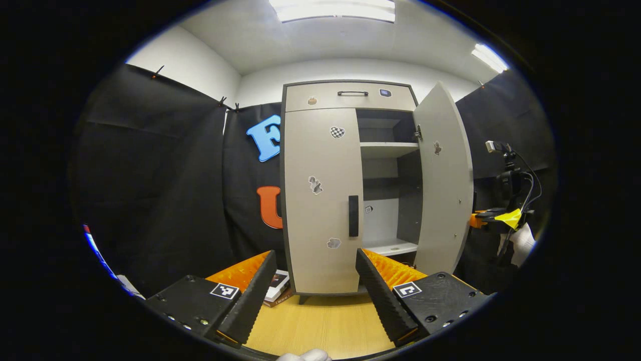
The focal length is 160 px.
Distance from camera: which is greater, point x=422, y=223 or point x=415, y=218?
Point x=415, y=218
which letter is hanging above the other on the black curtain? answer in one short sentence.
the blue letter f is above the orange letter u.
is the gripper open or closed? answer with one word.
open
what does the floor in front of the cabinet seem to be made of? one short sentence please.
it seems to be made of light wood.
